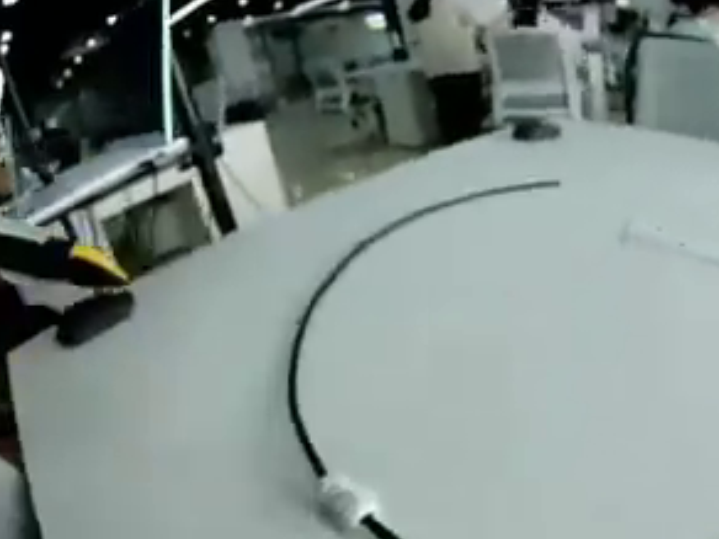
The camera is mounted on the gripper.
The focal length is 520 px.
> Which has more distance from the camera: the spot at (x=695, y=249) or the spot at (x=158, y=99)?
the spot at (x=158, y=99)
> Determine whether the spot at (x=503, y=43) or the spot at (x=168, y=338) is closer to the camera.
the spot at (x=168, y=338)
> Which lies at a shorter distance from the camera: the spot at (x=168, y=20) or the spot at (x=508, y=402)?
the spot at (x=508, y=402)
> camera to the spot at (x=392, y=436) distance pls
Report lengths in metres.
0.298 m
